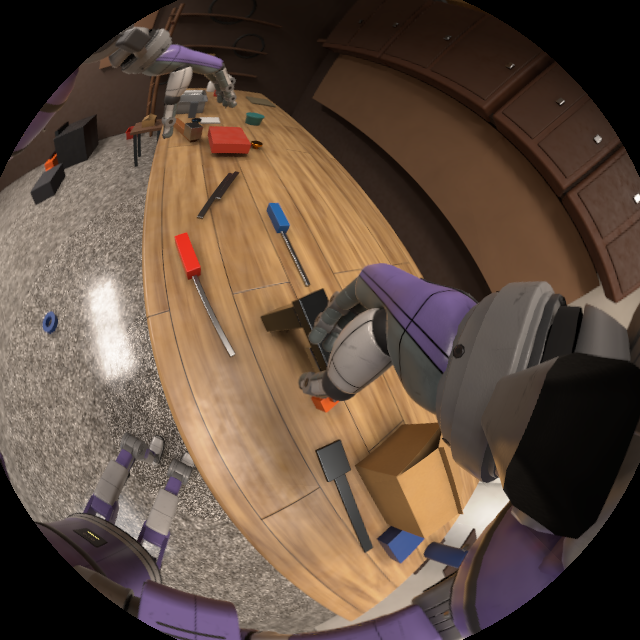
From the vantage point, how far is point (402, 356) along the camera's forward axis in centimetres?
6.9

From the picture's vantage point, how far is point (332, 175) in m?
0.842

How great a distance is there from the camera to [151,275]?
1.124 feet

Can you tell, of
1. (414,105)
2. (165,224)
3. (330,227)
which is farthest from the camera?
(414,105)

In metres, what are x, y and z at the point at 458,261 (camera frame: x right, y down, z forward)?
(1.272, -0.537, 1.599)

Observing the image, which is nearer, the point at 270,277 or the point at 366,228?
the point at 270,277

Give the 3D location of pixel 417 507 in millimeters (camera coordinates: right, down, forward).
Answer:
(189, 363, 262)

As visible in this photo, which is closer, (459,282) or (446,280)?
(459,282)

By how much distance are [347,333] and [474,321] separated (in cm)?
5.9

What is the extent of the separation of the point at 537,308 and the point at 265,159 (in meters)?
0.965

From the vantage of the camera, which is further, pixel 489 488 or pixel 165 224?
pixel 489 488

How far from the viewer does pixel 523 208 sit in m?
0.823

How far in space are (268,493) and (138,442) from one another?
1.927 feet

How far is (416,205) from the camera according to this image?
5.742 feet

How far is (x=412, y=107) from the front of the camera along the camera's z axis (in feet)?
3.571

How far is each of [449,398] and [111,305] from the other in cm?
164.8

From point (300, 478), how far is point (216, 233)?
1.911 ft

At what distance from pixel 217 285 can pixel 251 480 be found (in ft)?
1.294

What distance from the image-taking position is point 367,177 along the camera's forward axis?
6.807 feet

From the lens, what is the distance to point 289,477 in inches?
12.71

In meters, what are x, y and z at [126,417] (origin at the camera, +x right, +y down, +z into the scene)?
(-1.101, 0.555, 0.746)

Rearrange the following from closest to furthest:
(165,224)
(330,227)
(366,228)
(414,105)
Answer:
(165,224) → (330,227) → (366,228) → (414,105)

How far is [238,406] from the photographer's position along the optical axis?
34.1 centimetres
